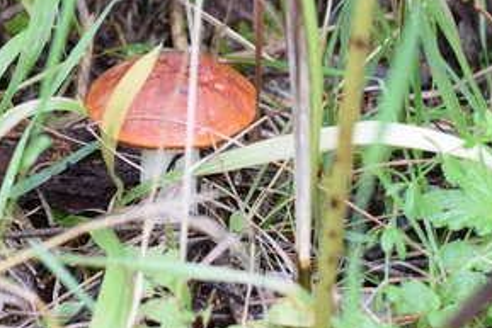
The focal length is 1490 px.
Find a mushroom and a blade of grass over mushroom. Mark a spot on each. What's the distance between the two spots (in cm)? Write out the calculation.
Mushroom: at (171, 107), depth ≈ 69.6 cm
Blade of grass over mushroom: at (50, 63), depth ≈ 65.1 cm
Difference across the image ≈ 5.6 cm
Depth difference = 69.6 - 65.1 = 4.5 cm
Distance = √(difference across the image² + depth difference²) = √(5.6² + 4.5²) = 7.2 cm
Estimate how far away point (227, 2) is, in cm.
100.3
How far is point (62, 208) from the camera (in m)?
0.80
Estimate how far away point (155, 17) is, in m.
0.97
